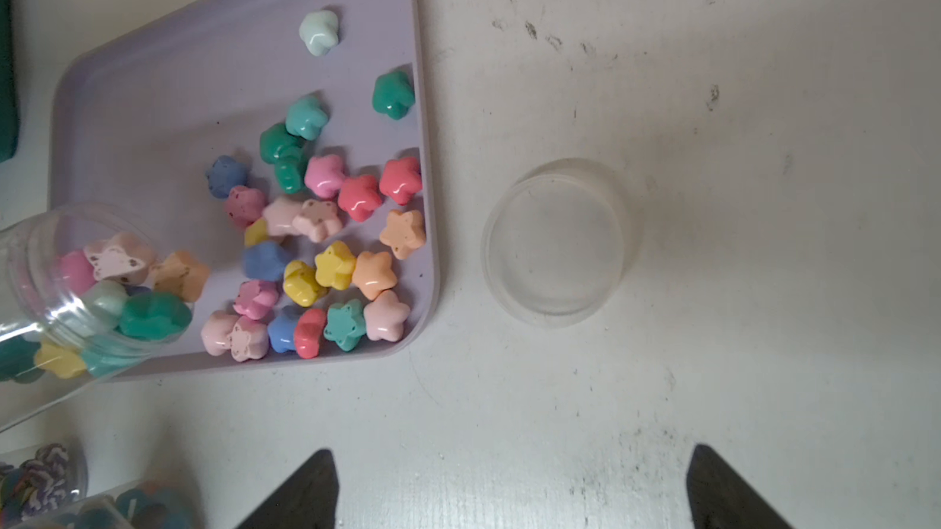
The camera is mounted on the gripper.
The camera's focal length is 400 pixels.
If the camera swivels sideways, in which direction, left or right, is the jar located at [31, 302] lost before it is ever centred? right
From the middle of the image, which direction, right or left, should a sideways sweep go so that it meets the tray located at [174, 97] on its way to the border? left
